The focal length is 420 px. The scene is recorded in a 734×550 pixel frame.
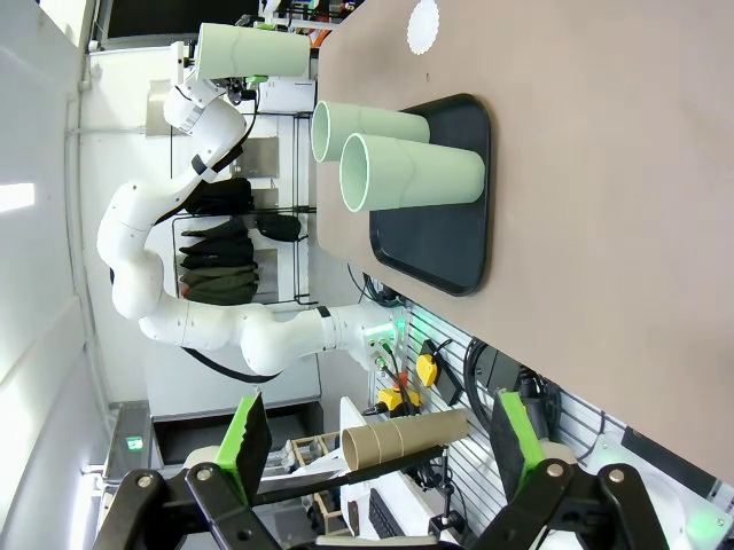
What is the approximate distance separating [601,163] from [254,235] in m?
4.148

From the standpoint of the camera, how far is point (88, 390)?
3.630m

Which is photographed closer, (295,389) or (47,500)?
(47,500)

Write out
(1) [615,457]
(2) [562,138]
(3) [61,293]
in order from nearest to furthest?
(2) [562,138] → (1) [615,457] → (3) [61,293]

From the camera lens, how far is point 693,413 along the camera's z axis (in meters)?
0.246

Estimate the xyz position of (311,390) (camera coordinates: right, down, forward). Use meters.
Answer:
(-0.692, 1.254, 4.865)

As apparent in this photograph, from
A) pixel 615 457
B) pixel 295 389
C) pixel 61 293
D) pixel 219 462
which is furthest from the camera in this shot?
pixel 295 389

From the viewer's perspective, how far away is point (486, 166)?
0.462 meters

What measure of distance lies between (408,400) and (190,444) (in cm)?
512.6

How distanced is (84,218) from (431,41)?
14.774ft

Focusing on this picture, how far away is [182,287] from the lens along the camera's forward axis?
399.4cm

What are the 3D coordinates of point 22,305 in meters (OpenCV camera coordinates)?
(-2.733, 0.149, 2.445)

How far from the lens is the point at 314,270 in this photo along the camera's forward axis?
4.254m

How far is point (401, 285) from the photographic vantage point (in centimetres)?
71.2

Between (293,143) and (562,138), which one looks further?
(293,143)

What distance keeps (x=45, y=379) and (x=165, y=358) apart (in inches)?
67.72

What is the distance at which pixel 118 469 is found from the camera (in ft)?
11.657

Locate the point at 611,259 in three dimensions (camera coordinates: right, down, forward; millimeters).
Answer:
(216, -24, 324)

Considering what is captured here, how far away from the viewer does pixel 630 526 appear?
0.270 ft

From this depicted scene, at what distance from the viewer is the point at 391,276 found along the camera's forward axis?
29.18 inches

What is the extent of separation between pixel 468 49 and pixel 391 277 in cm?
41.2

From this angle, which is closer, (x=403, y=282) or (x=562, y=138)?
(x=562, y=138)

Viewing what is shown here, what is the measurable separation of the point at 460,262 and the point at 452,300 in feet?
0.196
